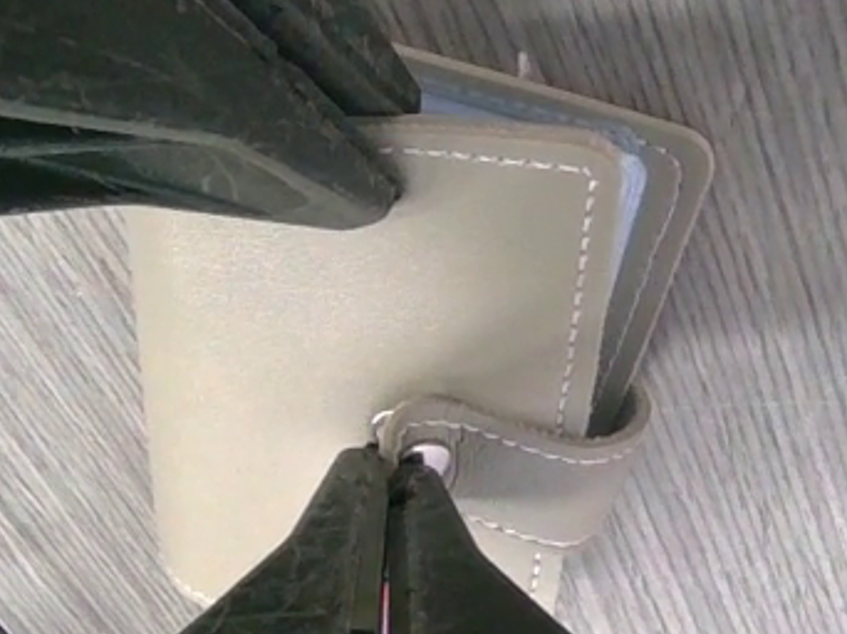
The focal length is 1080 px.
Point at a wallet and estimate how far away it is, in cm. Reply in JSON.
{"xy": [447, 325], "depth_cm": 13.6}
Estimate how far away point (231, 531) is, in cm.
17.4
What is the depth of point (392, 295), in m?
0.136
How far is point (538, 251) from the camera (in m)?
0.127
